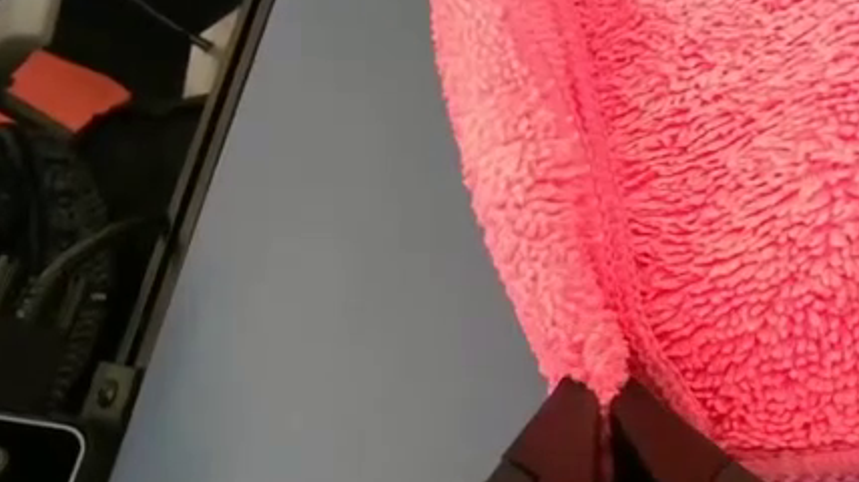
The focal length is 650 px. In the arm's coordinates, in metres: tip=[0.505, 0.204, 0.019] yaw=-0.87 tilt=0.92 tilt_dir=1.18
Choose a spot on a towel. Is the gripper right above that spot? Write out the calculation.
Towel: at (813, 131)
Spot straight below the gripper: (616, 419)
Gap right in the picture ≈ 0.043 m
Gap up in the picture ≈ 0.046 m
Picture right, in the arm's axes = (cos(yaw), sin(yaw)) = (cos(-0.87), sin(-0.87)) = (0.645, -0.764)
Picture up, in the arm's axes = (-sin(yaw), cos(yaw)) = (0.764, 0.645)
Move = gap right * picture right + gap up * picture up = 0.043 * (0.645, -0.764) + 0.046 * (0.764, 0.645) = (0.063, -0.003) m
Target = tip + move = (0.505, 0.204) + (0.063, -0.003) = (0.568, 0.201) m
Length of the move = sqrt(0.063^2 + (-0.003)^2) = 0.063 m
Lined up (within 0.02 m)? 0.063 >= 0.02, so no
